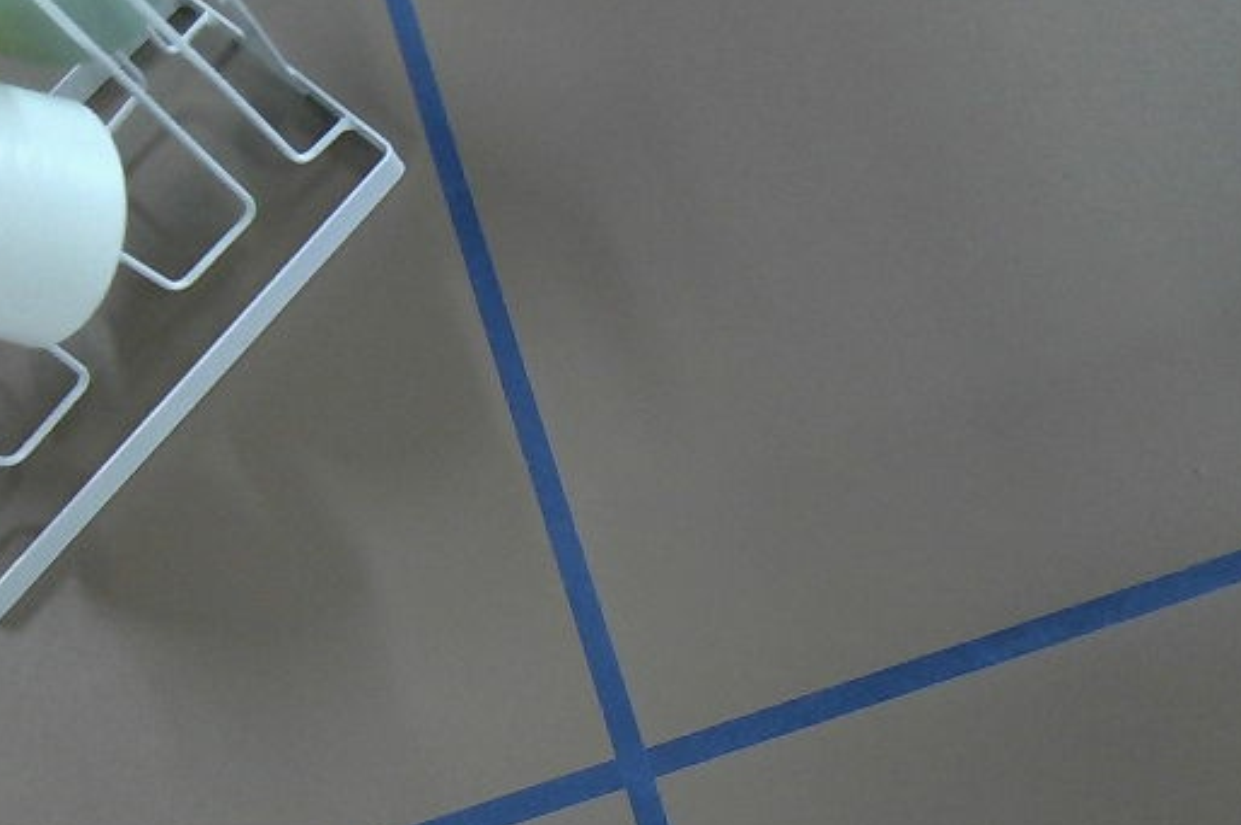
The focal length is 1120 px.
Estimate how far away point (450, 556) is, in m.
0.390
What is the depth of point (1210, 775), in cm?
34.9
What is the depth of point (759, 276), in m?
0.401
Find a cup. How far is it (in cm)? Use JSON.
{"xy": [22, 167], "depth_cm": 30.4}
